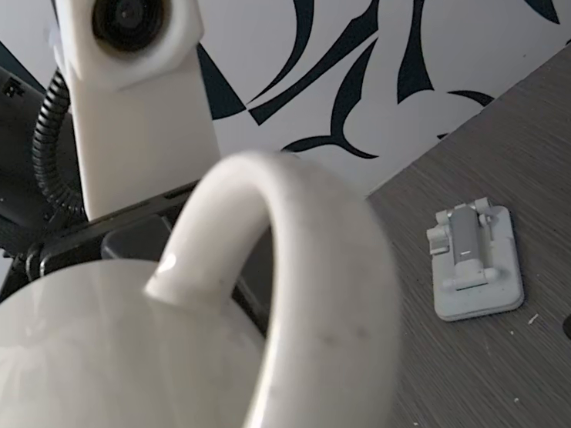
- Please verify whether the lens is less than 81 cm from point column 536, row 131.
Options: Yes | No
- Yes
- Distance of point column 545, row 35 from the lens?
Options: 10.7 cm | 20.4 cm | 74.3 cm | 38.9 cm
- 74.3 cm
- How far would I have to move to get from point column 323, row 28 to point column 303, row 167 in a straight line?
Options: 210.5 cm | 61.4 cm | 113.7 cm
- 61.4 cm
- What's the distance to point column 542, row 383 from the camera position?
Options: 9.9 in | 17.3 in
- 17.3 in
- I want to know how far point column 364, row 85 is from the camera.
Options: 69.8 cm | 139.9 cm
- 69.8 cm
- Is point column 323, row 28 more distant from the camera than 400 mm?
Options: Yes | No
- Yes
